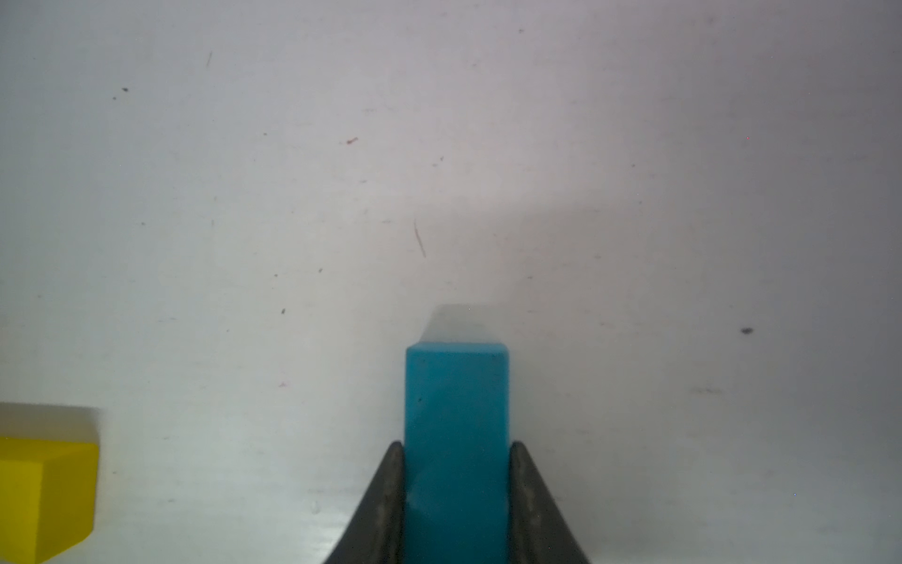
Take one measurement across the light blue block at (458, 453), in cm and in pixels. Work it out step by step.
Actual size ≈ 2.7 cm
Endpoints: (405, 453), (508, 454)
Apparent size = sqrt((508 - 405)^2 + (454 - 453)^2) = 103 px
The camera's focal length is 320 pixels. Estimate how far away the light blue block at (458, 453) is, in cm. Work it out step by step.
Depth = focal length * actual size / apparent size = 320 * 2.7 / 103 = 8.4 cm
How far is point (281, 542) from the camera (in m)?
0.10
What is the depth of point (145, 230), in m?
0.11
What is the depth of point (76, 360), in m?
0.11
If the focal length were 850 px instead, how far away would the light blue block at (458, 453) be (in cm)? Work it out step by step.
Depth = focal length * actual size / apparent size = 850 * 2.7 / 103 = 22.3 cm
